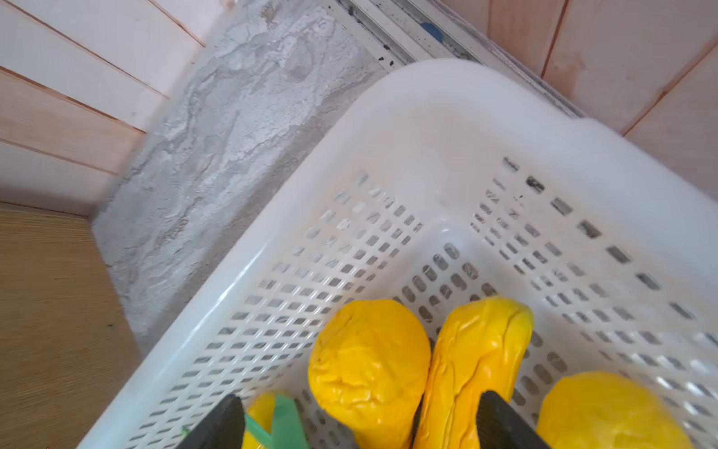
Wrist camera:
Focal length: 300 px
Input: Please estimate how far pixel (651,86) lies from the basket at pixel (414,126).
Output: 0.15 m
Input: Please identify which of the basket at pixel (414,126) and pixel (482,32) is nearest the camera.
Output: the basket at pixel (414,126)
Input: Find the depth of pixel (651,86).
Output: 0.17 m
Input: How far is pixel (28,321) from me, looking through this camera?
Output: 0.25 m
